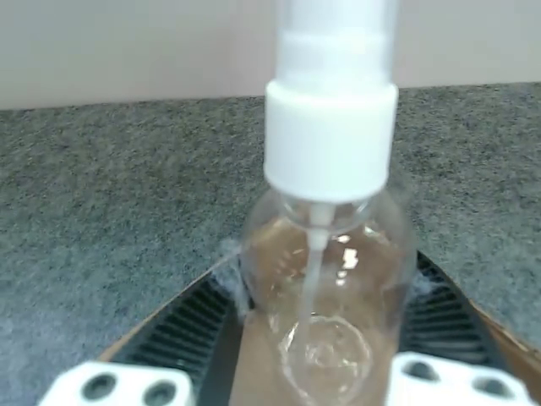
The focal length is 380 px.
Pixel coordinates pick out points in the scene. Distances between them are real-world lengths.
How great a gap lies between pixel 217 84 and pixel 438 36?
0.139 metres

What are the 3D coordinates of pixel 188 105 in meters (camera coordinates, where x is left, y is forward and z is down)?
(0.060, 0.277, -0.070)

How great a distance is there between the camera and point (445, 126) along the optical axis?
0.227 meters

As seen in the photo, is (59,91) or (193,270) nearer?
(193,270)

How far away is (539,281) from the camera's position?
16.4 cm

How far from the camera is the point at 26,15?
23.7 cm

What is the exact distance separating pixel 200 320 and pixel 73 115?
25.1cm

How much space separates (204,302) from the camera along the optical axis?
10.5 centimetres

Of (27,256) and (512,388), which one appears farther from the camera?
(27,256)

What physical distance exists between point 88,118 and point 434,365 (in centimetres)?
28.4

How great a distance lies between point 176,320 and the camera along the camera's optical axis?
0.097 m

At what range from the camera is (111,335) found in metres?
0.178

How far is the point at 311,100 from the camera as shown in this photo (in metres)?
0.074

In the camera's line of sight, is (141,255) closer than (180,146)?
Yes

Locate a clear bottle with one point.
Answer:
[330,279]

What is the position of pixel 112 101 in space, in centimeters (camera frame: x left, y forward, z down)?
(11.9, 28.8, -7.5)

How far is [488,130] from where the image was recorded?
0.721 ft

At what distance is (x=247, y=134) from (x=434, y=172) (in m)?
0.116
